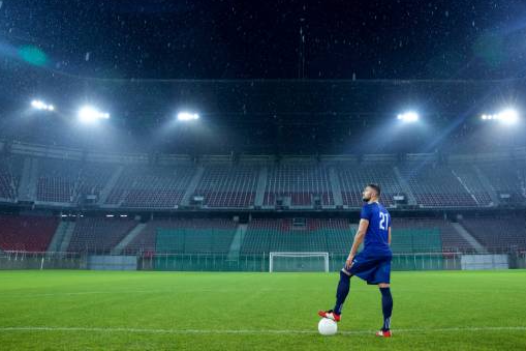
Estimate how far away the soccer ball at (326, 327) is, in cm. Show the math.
Edge pixels: (317, 326), (337, 326)
Actual span ≈ 26.6 cm
Apparent span = 337 - 317 = 20 px
Focal length ≈ 420 px
Distance = focal length * actual span / apparent span = 420 * 26.6 / 20 = 558.6 cm
